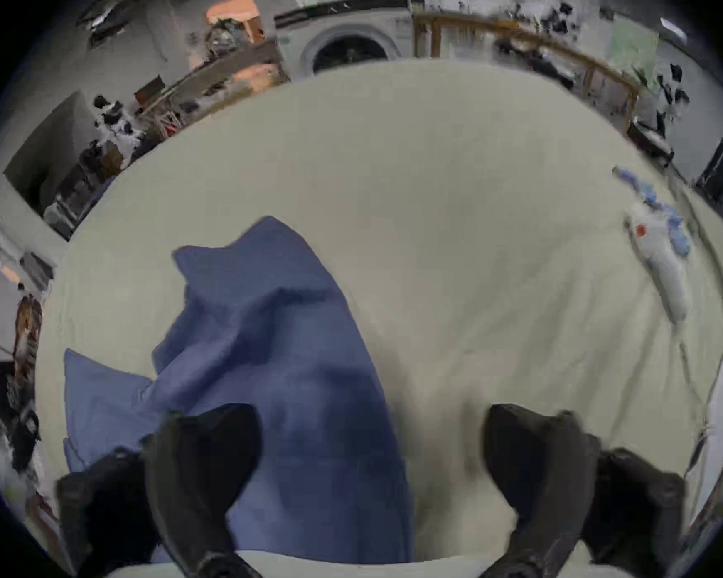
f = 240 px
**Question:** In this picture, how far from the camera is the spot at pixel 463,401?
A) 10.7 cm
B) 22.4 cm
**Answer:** A

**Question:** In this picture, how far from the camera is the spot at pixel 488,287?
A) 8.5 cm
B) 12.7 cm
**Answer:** B

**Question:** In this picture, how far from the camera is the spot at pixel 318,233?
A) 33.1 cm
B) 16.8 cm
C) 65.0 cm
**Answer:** B

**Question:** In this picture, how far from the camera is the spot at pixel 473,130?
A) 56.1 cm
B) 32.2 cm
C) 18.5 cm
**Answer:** C

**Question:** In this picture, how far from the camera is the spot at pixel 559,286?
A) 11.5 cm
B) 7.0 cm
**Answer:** A

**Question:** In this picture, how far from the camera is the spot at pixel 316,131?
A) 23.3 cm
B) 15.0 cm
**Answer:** A

